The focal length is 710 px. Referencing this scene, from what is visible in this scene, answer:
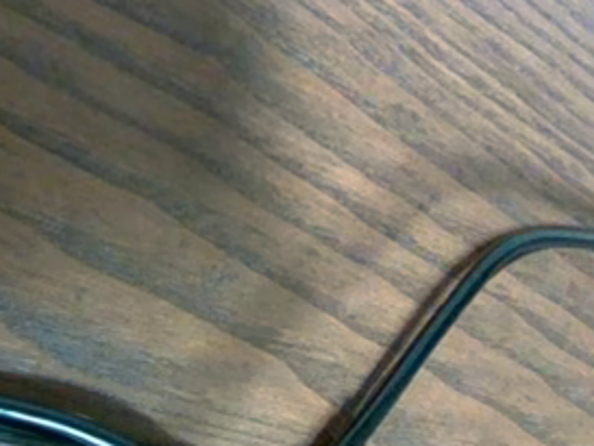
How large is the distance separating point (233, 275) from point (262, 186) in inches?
0.82

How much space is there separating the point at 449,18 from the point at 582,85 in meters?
0.054

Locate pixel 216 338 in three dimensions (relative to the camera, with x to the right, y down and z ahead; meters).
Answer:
(-0.018, 0.025, 0.154)

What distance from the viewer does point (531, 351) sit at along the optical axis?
0.702 ft

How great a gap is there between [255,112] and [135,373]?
6.2 centimetres

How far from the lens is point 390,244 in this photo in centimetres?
18.2

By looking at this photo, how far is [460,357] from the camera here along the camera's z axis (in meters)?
0.198

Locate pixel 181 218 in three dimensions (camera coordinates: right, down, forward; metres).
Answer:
(-0.025, -0.001, 0.148)

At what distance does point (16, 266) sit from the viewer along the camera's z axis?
0.128m

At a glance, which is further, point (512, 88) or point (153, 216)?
point (512, 88)

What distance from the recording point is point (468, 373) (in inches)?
7.88

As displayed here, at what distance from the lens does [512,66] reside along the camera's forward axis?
203 millimetres

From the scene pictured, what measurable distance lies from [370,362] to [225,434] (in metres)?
0.043

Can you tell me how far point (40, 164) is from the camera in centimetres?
13.0

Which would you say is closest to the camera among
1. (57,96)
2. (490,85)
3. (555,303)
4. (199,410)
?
(57,96)

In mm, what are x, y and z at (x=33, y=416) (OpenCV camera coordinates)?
(-51, 37, 128)

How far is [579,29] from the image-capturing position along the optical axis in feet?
0.713

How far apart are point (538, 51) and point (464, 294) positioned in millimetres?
70

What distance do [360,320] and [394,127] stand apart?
48 mm

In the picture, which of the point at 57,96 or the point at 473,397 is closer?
the point at 57,96

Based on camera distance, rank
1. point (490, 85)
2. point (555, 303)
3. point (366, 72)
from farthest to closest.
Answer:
point (555, 303)
point (490, 85)
point (366, 72)

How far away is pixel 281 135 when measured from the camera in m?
0.162

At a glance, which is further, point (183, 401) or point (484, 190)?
point (484, 190)
